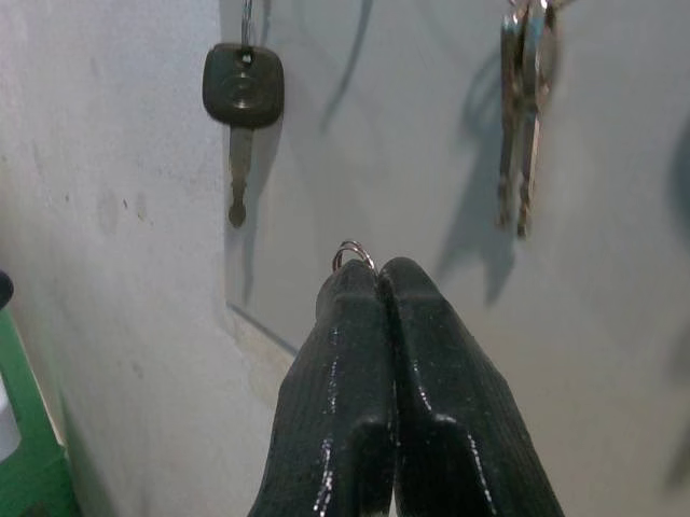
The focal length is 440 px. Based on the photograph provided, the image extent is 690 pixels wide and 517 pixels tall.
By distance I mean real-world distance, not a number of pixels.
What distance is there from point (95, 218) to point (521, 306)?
503mm

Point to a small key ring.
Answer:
(353, 255)

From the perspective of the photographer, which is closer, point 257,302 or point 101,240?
point 257,302

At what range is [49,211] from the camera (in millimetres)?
691

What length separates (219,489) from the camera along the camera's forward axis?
358 mm

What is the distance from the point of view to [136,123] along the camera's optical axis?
1.123 ft

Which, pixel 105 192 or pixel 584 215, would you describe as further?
pixel 105 192

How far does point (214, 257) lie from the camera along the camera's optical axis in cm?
27.9

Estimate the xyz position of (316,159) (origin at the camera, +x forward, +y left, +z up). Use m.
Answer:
(0.180, 0.011, 0.039)

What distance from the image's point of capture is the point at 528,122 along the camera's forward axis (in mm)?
112

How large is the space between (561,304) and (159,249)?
1.048ft

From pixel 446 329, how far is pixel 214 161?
214mm

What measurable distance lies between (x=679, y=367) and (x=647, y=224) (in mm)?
33

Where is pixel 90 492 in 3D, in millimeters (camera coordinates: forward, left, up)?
(877, 509, -478)

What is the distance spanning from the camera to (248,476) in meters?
0.308

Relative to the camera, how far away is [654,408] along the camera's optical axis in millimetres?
104

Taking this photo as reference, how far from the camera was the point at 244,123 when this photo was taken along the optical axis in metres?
0.189
